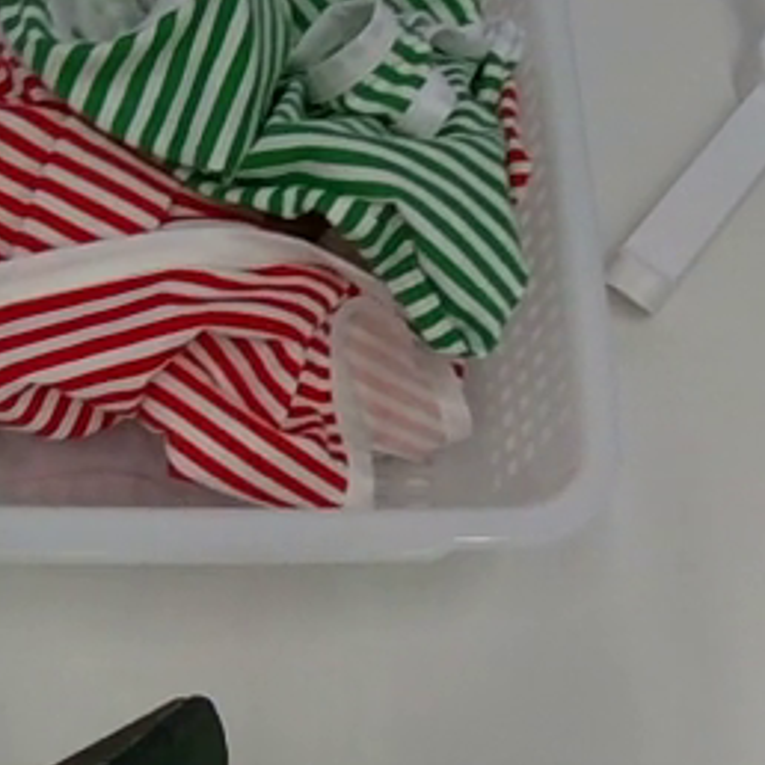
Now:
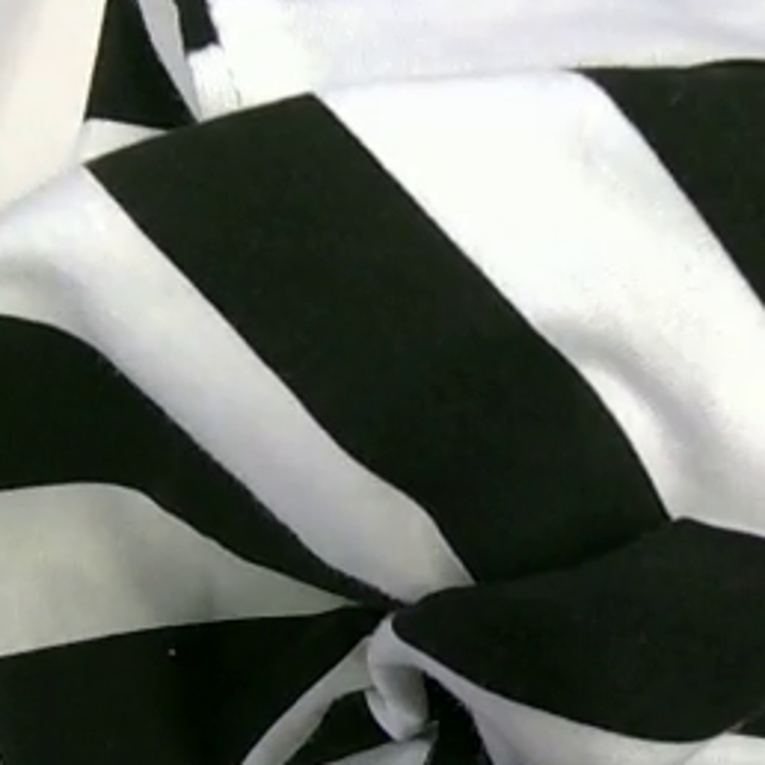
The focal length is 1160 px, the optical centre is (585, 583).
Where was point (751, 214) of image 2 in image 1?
out of view
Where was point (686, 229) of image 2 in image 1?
out of view
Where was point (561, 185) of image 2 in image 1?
out of view
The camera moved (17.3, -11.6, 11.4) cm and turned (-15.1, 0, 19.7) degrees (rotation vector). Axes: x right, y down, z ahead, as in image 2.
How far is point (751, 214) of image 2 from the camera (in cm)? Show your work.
Match in image 1: out of view, so can't triangulate
Depth by eye ≈ 10.4 cm
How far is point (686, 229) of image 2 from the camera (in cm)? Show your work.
Match in image 1: out of view, so can't triangulate
Depth by eye ≈ 10.3 cm
